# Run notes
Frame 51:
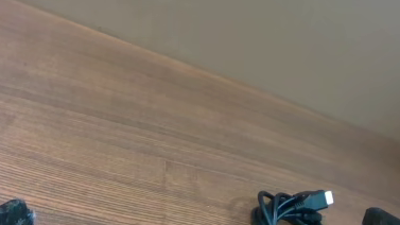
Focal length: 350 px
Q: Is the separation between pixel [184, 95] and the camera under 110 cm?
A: Yep.
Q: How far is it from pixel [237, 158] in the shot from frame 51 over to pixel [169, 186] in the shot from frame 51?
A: 12.9 cm.
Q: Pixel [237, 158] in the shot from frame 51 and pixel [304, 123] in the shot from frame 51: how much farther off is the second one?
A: 18.8 cm.
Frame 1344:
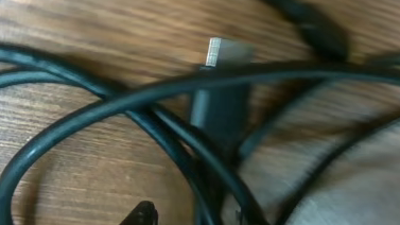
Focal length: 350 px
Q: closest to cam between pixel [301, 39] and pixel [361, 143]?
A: Pixel [301, 39].
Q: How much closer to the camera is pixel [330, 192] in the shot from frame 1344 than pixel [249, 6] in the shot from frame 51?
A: 43.6 cm.
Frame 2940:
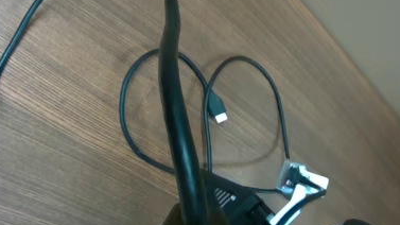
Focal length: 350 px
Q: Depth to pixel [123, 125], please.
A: 39.4 cm.
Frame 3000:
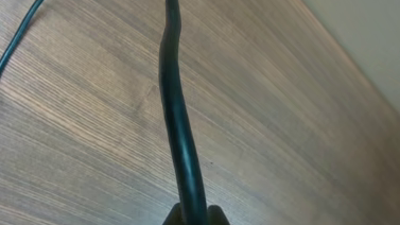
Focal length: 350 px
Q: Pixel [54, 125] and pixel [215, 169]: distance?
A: 21.4 cm.
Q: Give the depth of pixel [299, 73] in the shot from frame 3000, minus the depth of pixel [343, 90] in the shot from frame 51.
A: -13.0 cm.
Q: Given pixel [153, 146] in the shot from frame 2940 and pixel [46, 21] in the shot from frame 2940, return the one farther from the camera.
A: Pixel [153, 146] in the shot from frame 2940.
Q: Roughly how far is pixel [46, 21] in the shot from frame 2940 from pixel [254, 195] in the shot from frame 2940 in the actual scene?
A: 28.3 cm.
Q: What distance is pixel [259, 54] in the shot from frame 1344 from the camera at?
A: 12.3 cm.
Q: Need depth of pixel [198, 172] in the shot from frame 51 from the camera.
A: 40.0 cm.
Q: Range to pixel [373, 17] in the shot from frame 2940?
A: 55.0 cm.
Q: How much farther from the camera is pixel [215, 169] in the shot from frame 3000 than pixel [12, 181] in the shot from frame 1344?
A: 34.9 cm.
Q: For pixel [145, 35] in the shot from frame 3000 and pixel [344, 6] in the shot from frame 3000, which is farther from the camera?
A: Pixel [344, 6] in the shot from frame 3000.
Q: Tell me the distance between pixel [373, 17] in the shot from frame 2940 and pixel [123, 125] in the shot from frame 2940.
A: 43.4 cm.
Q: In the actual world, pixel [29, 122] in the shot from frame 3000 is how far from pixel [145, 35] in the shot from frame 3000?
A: 16.2 cm.
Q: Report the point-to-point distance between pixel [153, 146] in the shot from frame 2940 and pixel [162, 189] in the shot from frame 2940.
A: 5.3 cm.
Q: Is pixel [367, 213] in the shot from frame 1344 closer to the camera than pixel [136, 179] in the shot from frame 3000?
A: Yep.
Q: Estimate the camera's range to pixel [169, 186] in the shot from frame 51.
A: 36.2 cm.
